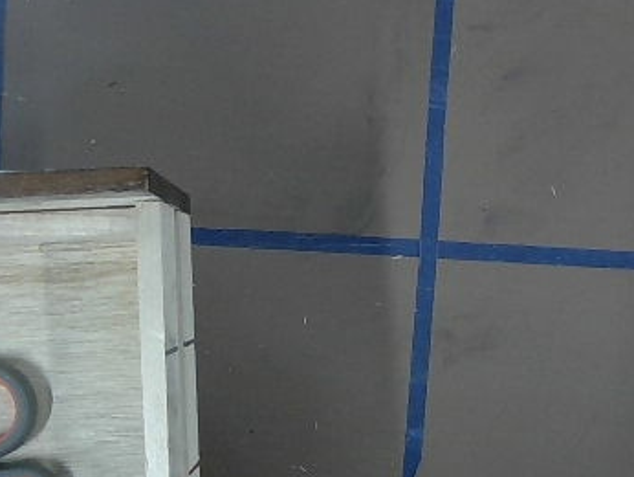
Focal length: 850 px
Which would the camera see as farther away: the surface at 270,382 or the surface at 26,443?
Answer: The surface at 270,382
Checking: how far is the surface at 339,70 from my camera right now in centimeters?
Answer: 46.5 cm
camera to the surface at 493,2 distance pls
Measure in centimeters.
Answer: 46.0 cm
